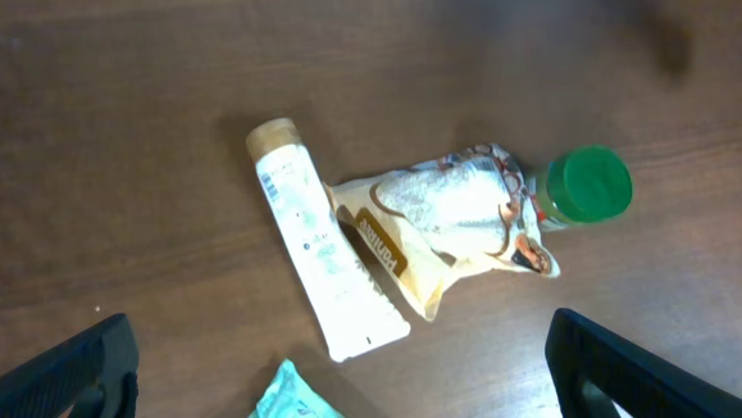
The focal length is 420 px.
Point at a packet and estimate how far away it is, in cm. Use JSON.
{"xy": [441, 214], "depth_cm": 38.5}
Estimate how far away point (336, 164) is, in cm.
41.2
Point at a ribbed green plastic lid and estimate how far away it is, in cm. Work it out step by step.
Pixel: (590, 186)
Opposite edges: (573, 151), (607, 219)
Size in the image = √((607 - 573)² + (219 - 151)²) = 76 px
Actual size ≈ 6.3 cm
Distance from the camera = focal length · actual size / size in the image = 420 · 6.3 / 76 = 34.8 cm
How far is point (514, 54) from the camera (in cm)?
47.4
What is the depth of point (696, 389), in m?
0.064
